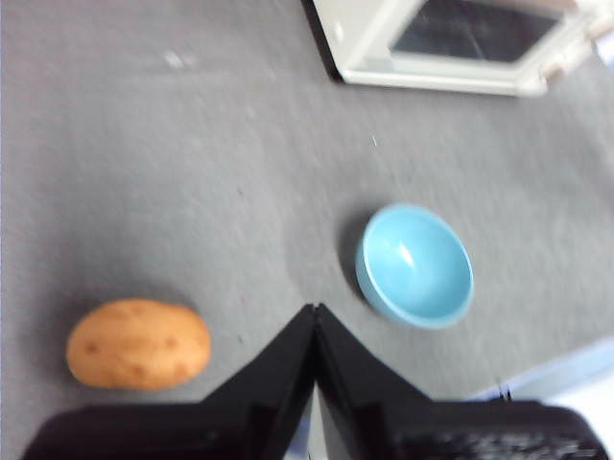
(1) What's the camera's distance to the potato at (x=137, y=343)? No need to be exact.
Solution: About 286 mm.
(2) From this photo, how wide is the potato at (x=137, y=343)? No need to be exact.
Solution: 61 mm
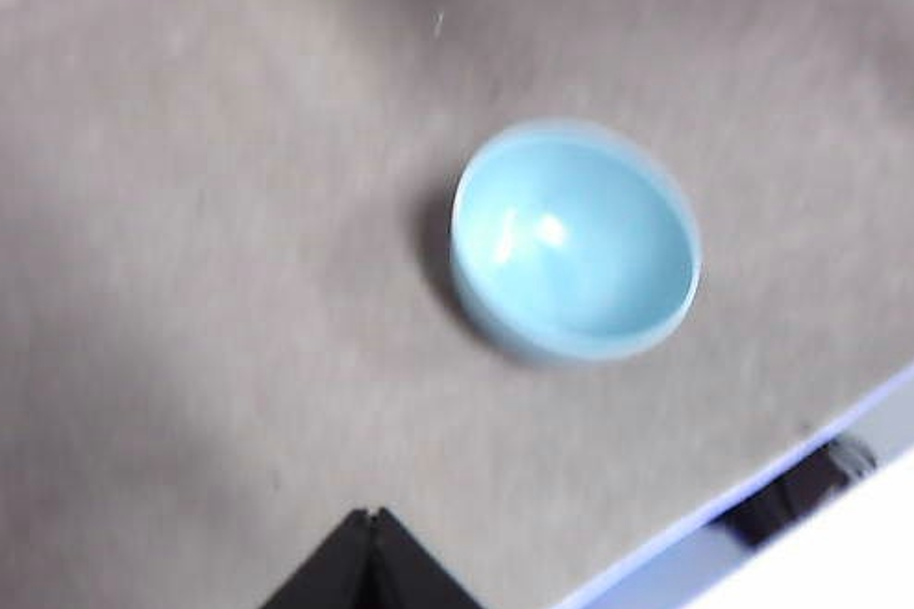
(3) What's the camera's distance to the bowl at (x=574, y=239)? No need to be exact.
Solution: About 442 mm.
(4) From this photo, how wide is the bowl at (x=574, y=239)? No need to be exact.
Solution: 121 mm
